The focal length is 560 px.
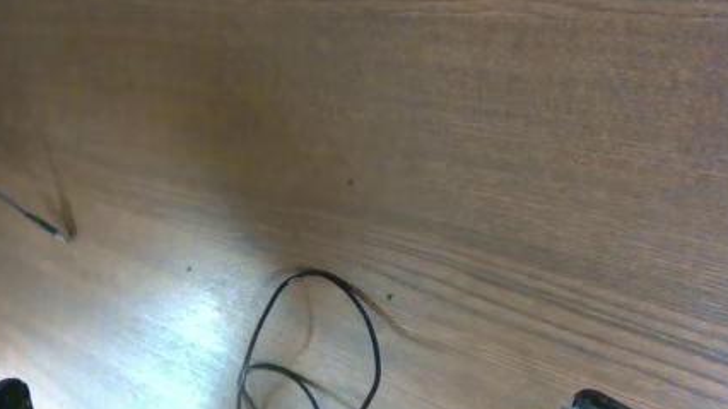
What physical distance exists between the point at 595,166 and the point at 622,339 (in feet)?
0.292

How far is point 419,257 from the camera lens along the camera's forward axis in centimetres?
34.4

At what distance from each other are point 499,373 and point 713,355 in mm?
104

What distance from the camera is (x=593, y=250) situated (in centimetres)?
29.5

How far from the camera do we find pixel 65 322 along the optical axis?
22.33 inches

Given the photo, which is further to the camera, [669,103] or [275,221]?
[275,221]

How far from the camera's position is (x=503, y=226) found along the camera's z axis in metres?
0.315

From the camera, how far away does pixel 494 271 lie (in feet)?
1.057

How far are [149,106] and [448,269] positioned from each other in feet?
0.920

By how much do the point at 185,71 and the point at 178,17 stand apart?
4.0 centimetres

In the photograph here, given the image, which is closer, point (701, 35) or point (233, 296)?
point (701, 35)

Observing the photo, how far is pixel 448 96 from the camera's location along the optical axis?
1.049 ft

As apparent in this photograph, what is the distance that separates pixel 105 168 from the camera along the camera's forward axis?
489 mm

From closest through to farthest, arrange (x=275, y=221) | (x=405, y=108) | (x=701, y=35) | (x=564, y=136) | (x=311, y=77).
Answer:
1. (x=701, y=35)
2. (x=564, y=136)
3. (x=405, y=108)
4. (x=311, y=77)
5. (x=275, y=221)

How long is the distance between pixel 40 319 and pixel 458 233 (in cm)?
51.3

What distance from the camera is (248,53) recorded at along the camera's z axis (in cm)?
38.6

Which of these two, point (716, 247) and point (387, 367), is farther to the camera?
point (387, 367)

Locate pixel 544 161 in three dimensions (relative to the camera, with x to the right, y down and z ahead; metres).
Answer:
(0.093, -0.022, 0.300)

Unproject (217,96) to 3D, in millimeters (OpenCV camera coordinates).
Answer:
(-109, -80, 406)

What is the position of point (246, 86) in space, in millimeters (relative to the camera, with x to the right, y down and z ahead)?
(-84, -84, 391)

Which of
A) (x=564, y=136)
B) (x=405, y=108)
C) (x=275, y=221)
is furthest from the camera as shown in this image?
(x=275, y=221)

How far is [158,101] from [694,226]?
374 millimetres

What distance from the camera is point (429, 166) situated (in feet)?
1.087
